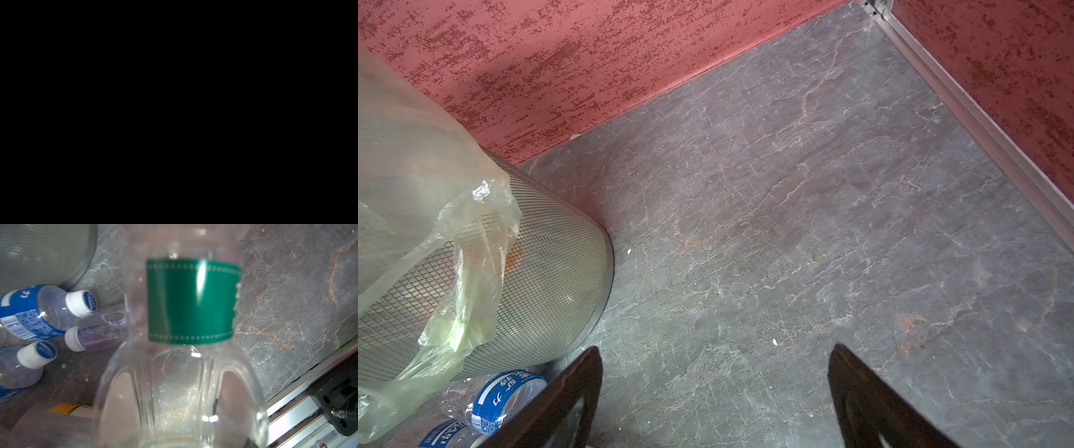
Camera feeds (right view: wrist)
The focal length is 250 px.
Could you estimate how far the crinkled translucent liner bag at 435,194 is from the camera? -> approximately 16.4 centimetres
is the crinkled translucent liner bag at 435,194 left of the jaws
Return a boolean. -> true
I want to point straight at the crinkled translucent liner bag at 435,194. In my camera view, up or down? -> up
